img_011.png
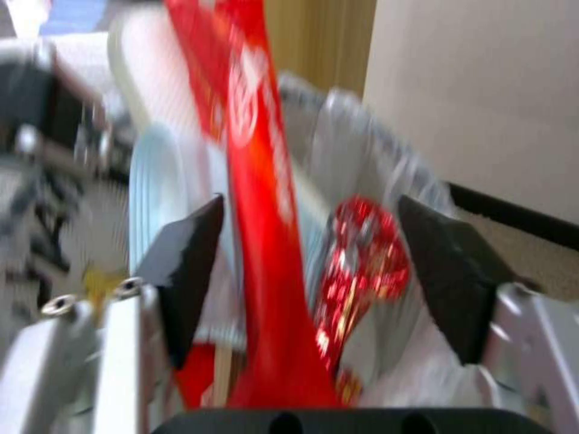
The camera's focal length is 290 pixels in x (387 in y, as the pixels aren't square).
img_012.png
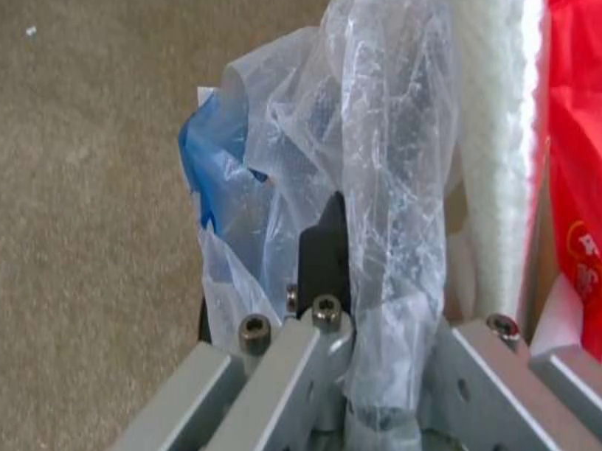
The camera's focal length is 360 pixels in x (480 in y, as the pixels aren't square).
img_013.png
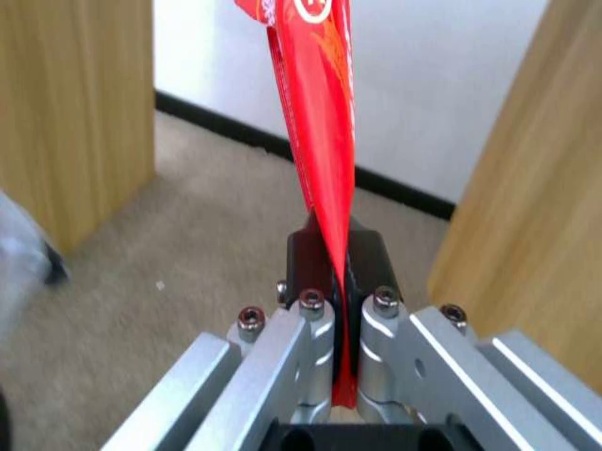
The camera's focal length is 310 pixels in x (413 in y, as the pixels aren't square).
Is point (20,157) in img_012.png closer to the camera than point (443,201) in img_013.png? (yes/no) Yes.
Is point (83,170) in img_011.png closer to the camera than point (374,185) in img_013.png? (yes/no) Yes.
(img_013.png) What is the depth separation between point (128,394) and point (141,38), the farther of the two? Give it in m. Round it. 0.21
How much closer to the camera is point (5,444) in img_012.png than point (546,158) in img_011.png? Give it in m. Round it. 0.42
